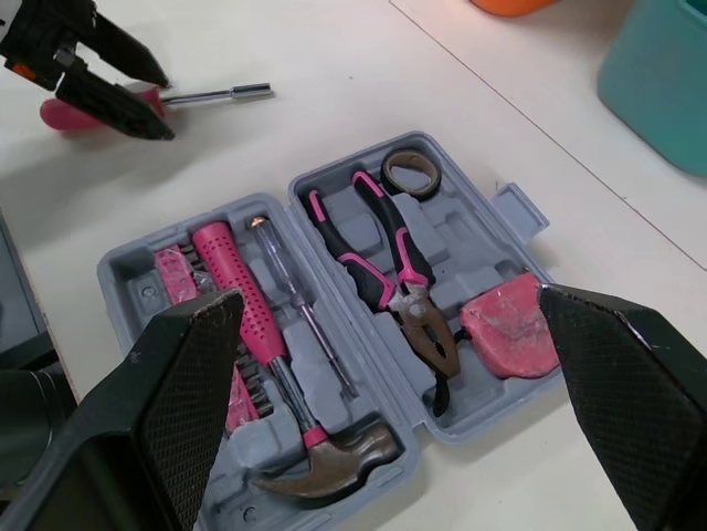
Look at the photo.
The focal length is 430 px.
The tape roll: less than 14 cm from camera? Write 1 for yes and 0 for no.
0
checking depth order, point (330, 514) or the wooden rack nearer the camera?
No wooden rack in view.
